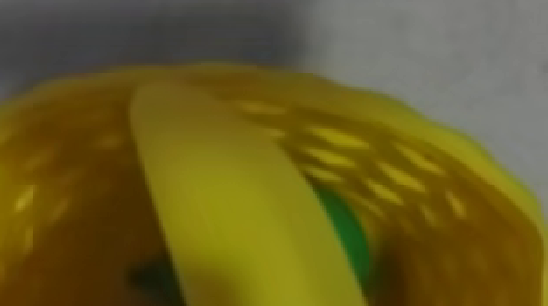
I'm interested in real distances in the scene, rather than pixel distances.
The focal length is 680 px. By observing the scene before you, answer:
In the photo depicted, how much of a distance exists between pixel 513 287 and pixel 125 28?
216mm

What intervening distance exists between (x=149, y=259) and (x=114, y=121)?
8.4 cm

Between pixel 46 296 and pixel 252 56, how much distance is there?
0.142 m

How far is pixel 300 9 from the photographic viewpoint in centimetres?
31.4

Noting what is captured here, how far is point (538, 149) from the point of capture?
0.296m

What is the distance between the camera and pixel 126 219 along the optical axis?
266 millimetres

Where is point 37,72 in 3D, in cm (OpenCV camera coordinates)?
(-11.6, -4.0, 31.8)

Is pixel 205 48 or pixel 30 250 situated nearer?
pixel 30 250

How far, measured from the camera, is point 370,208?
23.8 centimetres

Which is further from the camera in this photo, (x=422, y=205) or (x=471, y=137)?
(x=471, y=137)

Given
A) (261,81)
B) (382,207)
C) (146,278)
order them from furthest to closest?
(146,278), (382,207), (261,81)

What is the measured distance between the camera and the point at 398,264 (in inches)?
9.68

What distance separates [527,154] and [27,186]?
0.214 metres

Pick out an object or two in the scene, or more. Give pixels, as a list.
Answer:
- banana (238, 252)

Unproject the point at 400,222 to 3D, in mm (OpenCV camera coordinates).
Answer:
(44, 25, 235)

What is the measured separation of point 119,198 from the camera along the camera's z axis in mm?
256

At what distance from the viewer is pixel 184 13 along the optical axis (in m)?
0.318

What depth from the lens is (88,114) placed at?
0.207 m
